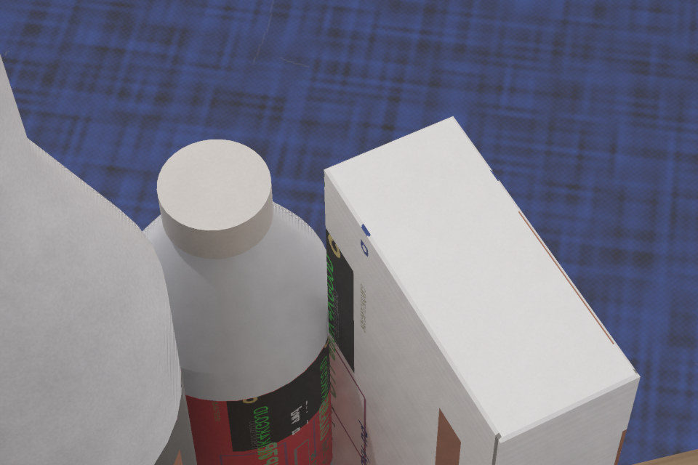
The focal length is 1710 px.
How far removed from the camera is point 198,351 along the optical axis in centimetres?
46.6

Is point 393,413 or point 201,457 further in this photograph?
point 201,457

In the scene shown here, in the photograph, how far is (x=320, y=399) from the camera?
0.51 metres

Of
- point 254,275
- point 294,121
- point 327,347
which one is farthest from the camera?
point 294,121

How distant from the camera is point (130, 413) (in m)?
0.38

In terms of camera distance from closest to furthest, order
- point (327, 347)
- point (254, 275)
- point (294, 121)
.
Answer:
point (254, 275) → point (327, 347) → point (294, 121)

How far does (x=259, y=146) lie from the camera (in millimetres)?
647

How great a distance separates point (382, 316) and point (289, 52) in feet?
0.86

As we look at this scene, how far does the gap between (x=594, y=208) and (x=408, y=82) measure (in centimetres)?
9.1

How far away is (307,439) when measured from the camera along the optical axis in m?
0.52

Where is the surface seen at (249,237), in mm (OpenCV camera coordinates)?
(-26, 1, 448)

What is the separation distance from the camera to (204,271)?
0.46 m

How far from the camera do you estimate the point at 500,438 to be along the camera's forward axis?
383 millimetres

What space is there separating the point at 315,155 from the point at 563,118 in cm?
9.6

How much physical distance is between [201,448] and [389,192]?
12.3cm

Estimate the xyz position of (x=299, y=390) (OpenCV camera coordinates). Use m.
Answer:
(-0.014, 0.045, 0.491)

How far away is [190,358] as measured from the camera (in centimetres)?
46.7

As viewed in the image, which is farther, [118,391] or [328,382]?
[328,382]

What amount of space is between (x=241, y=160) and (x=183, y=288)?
0.04 meters

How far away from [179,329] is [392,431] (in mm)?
65

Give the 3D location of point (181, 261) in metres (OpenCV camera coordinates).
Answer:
(-0.045, 0.008, 0.457)

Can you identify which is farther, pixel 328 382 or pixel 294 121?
pixel 294 121

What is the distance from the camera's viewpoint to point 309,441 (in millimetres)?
520
